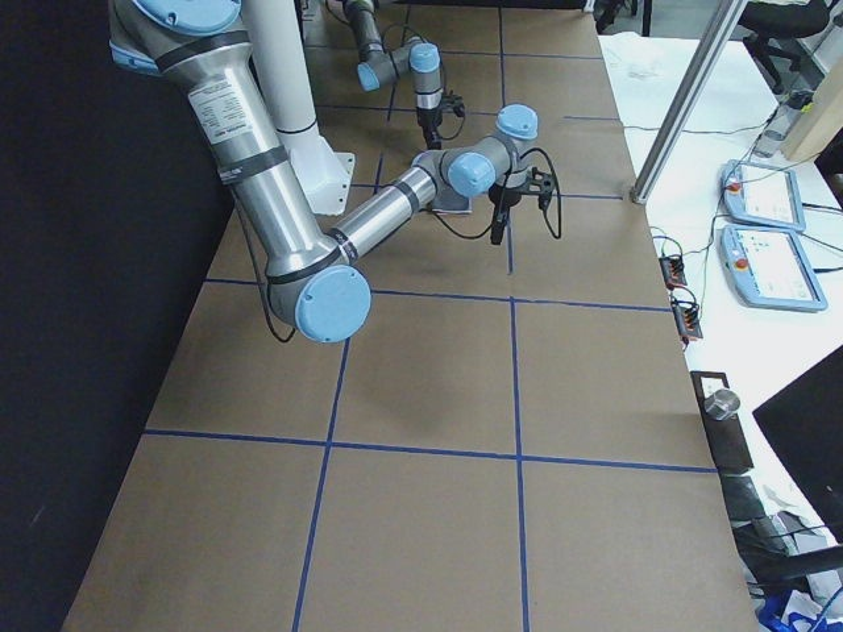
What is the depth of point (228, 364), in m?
1.13
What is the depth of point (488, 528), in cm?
93.0
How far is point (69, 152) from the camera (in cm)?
85.6
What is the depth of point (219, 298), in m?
1.23
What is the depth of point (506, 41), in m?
1.99
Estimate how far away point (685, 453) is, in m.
1.01
